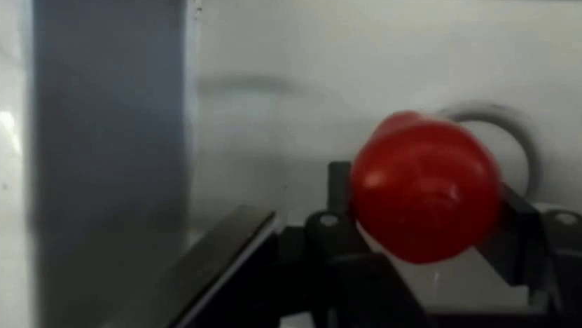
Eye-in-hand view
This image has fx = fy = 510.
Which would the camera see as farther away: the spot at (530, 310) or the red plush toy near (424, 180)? the red plush toy near (424, 180)
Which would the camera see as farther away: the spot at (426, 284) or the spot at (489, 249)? the spot at (426, 284)
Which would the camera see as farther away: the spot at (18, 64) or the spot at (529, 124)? the spot at (529, 124)
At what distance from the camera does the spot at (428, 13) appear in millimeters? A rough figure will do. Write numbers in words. one hundred sixty-four millimetres
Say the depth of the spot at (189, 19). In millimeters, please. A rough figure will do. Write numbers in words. one hundred eighty-five millimetres
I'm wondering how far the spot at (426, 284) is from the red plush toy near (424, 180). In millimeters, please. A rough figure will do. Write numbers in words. seventy-two millimetres
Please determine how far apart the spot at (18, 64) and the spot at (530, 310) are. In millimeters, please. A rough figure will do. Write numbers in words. one hundred twenty-seven millimetres
